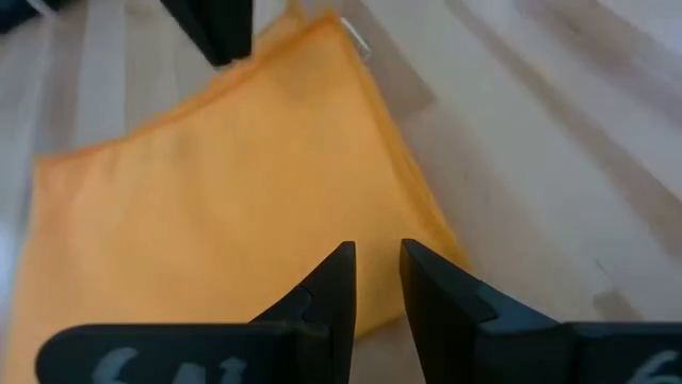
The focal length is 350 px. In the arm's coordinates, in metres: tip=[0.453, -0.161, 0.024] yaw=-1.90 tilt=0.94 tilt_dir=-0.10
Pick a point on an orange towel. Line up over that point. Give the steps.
Orange towel: pixel (190, 213)
Spot straight below the gripper: (391, 281)
Error right in the picture: about -0.098 m
Error up in the picture: about 0.042 m
Picture right, in the arm's axes = (cos(yaw), sin(yaw)) = (cos(-1.90), sin(-1.90)) = (-0.323, -0.946)
Picture up, in the arm's axes = (-sin(yaw), cos(yaw)) = (0.946, -0.323)
Move = error right * picture right + error up * picture up = -0.098 * (-0.323, -0.946) + 0.042 * (0.946, -0.323) = (0.071, 0.079) m
Target = tip + move = (0.453, -0.161) + (0.071, 0.079) = (0.524, -0.082) m
Distance to move = sqrt(0.071^2 + 0.079^2) = 0.106 m
Lined up before moving (within 0.02 m)? 0.106 >= 0.02, so no
